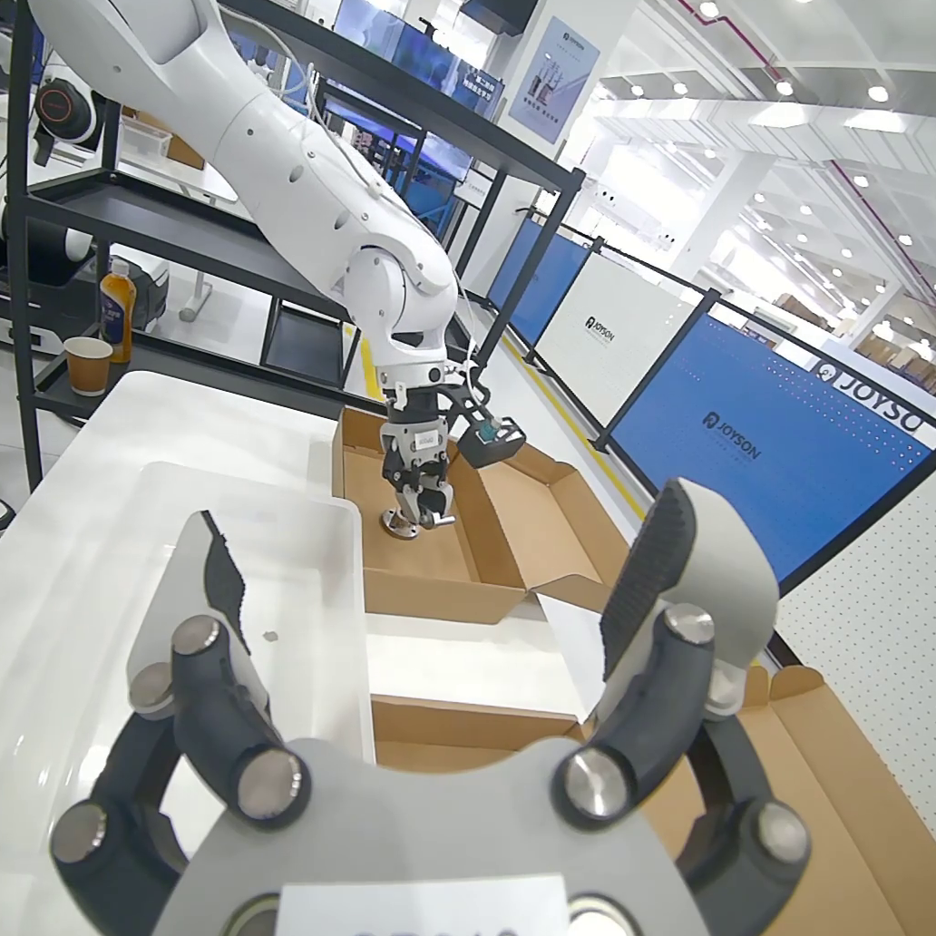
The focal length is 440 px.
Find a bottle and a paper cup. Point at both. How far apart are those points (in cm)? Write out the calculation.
Bottle: at (117, 291), depth ≈ 73.6 cm
Paper cup: at (89, 357), depth ≈ 69.3 cm
Difference across the image ≈ 12.6 cm
Depth difference = 73.6 − 69.3 = 4.3 cm
Distance = √(difference across the image² + depth difference²) = √(12.6² + 4.3²) = 13.3 cm
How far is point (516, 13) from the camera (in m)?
2.432
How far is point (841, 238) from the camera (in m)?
4.749
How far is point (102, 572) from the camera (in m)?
0.349
